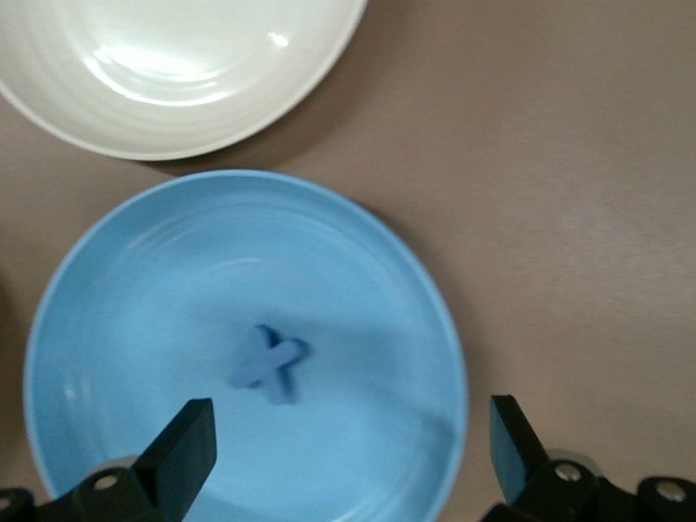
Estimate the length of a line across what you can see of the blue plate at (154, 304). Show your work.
Physical span: about 18.7 cm
Edges: (29, 346), (459, 346)
Span in pixels = 459 - 29 = 430 px
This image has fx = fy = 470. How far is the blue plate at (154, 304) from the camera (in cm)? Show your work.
Distance = focal length * physical span / span in pixels = 470 * 18.7 / 430 = 20.4 cm
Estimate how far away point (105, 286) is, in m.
0.214
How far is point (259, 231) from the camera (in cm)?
21.5
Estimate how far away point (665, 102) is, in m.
0.207
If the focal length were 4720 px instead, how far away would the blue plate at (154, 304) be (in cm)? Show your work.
Distance = focal length * physical span / span in pixels = 4720 * 18.7 / 430 = 205.3 cm
